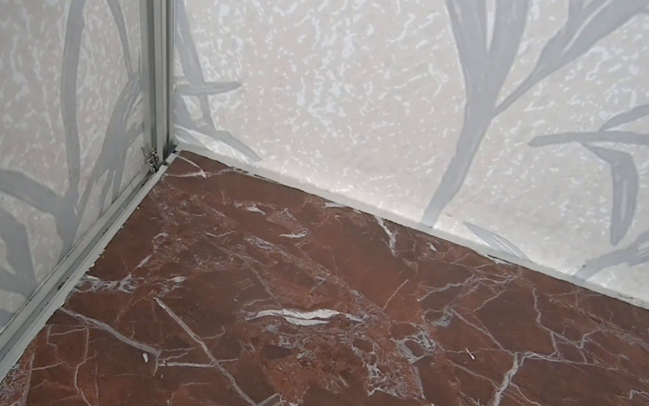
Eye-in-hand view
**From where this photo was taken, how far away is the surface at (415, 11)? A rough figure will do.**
approx. 19 in

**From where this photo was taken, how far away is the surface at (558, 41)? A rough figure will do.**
approx. 19 in

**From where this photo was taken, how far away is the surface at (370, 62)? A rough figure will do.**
approx. 21 in

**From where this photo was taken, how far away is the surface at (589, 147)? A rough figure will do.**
approx. 21 in

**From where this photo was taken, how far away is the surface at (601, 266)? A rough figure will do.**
approx. 24 in

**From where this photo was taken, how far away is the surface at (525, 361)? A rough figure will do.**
approx. 19 in

